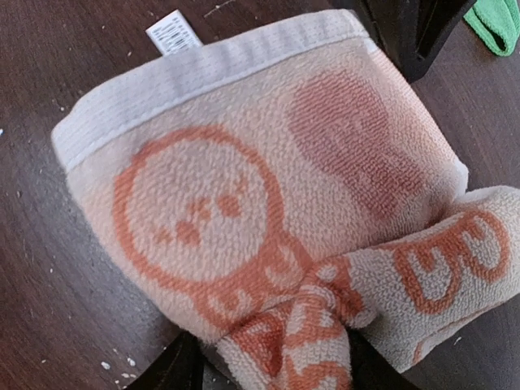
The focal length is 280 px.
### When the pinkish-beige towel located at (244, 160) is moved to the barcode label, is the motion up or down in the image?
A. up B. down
A.

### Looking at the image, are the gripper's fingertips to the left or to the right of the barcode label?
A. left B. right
B.

